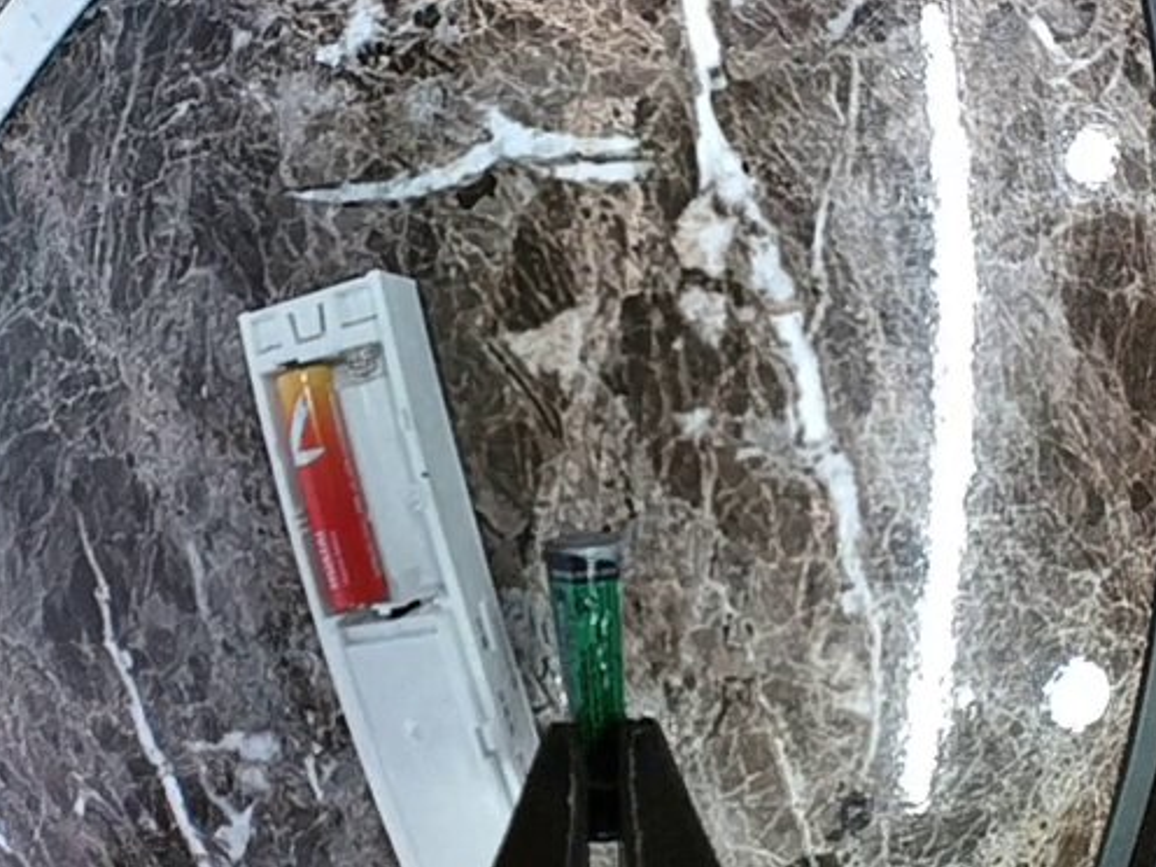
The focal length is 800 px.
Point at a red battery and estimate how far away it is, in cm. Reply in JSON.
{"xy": [322, 464], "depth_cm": 13.2}
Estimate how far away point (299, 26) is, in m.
0.159
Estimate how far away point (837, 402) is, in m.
0.141
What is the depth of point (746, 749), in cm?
14.0
